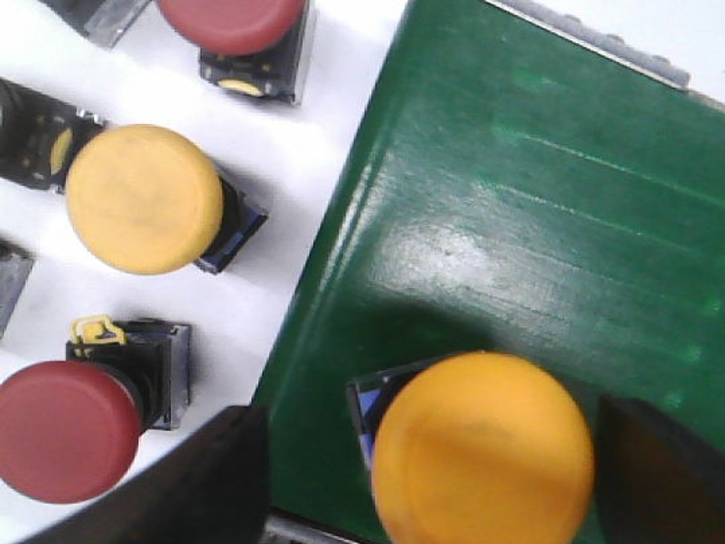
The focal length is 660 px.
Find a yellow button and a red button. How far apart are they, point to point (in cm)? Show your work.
Yellow button: pixel (144, 198), depth ≈ 16.8 cm
Red button: pixel (70, 420), depth ≈ 17.1 cm
Difference across the image ≈ 6.0 cm
Depth difference = 17.1 - 16.8 = 0.3 cm
Total distance = sqrt(difference across the image^2 + depth difference^2) = sqrt(6.0^2 + 0.3^2) = 6.0 cm
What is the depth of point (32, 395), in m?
0.170
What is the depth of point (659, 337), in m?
0.189
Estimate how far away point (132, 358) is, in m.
0.213
